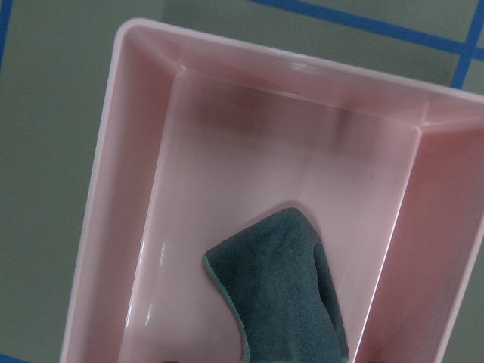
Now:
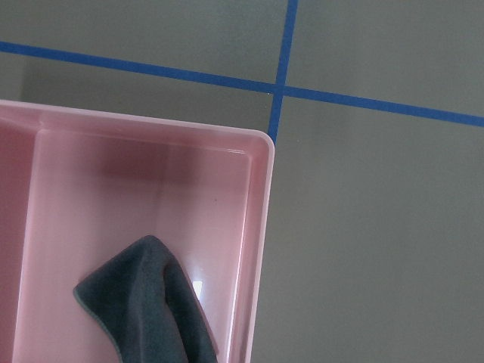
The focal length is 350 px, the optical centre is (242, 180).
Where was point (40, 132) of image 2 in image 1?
[179, 75]
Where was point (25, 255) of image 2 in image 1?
[150, 212]
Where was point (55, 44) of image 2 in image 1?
out of view
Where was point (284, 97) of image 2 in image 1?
[473, 60]
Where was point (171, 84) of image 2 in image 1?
[337, 31]
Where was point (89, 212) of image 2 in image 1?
[225, 174]
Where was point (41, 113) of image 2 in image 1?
[217, 51]
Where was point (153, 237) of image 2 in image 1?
[296, 209]
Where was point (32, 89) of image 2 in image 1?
[172, 23]
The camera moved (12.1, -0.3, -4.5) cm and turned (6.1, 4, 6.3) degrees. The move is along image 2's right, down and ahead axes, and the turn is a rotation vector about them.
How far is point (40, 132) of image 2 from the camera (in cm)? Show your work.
Same point in image 1: (179, 75)
Lens distortion: small
Without the rotation = (179, 75) rotated by (-6.1, -4, -6.3) degrees = (146, 122)
Disparity in x = 146 - 40 = 106 px
Pixels from centre = 146 - 242 = -96 px
Depth = (focal length × move right - pixels from centre × move ahead) / disparity = (350 × 12.1 - (-96) × (-4.5)) / 106 = (4235 - 432) / 106 = 3803 / 106 = 35.9 cm
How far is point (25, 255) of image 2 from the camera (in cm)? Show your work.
Same point in image 1: (150, 212)
Lens distortion: small
Without the rotation = (150, 212) rotated by (-6.1, -4, -6.3) degrees = (128, 263)
Disparity in x = 128 - 25 = 103 px
Pixels from centre = 128 - 242 = -114 px
Depth = (focal length × move right - pixels from centre × move ahead) / disparity = (350 × 12.1 - (-114) × (-4.5)) / 103 = (4235 - 513) / 103 = 3722 / 103 = 36.1 cm
